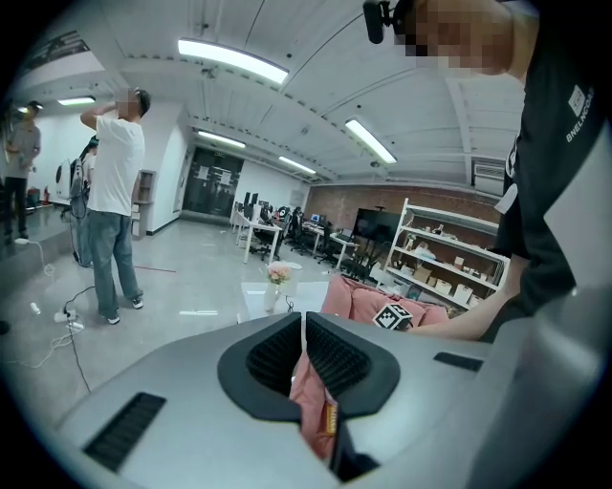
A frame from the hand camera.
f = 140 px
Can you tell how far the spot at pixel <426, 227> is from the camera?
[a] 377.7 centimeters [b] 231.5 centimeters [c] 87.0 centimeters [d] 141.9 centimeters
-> b
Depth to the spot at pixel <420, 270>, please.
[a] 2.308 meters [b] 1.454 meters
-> a
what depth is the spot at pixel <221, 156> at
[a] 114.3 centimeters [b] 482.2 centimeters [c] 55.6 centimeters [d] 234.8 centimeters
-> b
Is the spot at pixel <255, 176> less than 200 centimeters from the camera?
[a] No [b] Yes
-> a
